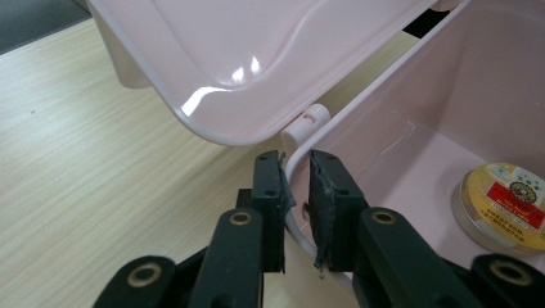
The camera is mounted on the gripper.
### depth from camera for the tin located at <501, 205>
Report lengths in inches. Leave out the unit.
8.2

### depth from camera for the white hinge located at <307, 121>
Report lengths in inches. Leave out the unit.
3.9

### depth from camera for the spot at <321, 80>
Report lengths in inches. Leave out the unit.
5.1

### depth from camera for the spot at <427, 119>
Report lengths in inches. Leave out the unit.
10.3

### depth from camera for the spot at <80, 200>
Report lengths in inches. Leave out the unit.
8.9

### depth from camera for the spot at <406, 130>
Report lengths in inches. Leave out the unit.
10.3

